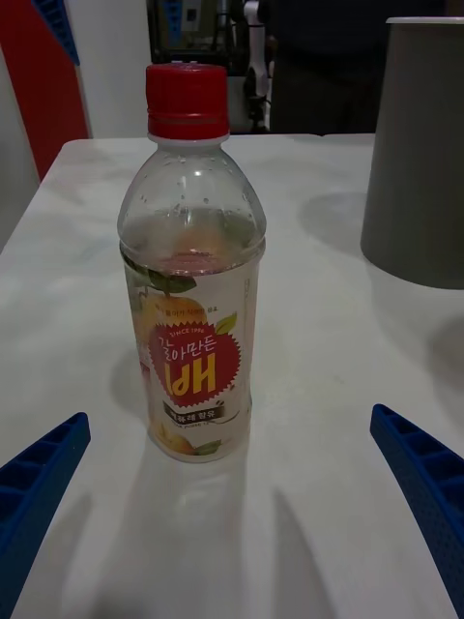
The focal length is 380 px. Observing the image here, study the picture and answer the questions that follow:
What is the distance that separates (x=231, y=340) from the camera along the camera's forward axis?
183 mm

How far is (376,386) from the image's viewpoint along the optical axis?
0.293 metres

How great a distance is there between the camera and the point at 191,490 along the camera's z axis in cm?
22.6

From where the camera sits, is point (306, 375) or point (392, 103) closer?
point (306, 375)

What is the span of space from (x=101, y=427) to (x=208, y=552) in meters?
0.108

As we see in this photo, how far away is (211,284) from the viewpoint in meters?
0.158

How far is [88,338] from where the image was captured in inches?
12.85

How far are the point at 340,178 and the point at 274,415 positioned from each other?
53.0 cm

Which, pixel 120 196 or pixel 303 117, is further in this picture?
pixel 303 117

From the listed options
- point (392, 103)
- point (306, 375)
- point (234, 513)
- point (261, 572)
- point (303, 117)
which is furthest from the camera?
point (303, 117)

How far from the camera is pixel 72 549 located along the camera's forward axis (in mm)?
197

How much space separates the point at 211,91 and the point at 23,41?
64.33 inches

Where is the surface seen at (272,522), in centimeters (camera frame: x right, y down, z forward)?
(2.5, 11.8, 21.2)

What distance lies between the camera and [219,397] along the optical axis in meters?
0.206

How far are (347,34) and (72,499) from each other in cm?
103.8

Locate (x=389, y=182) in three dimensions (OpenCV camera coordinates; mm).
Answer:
(163, -131, 381)

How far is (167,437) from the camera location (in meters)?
0.228

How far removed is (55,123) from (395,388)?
1792 mm

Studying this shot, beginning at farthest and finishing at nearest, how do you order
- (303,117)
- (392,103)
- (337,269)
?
(303,117) → (337,269) → (392,103)

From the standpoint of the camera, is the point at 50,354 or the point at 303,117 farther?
the point at 303,117

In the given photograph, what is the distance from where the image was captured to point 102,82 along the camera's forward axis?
1.964m

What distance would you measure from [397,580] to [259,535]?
0.072 metres

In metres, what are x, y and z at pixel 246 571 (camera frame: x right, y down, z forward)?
(0.010, 0.133, 0.193)
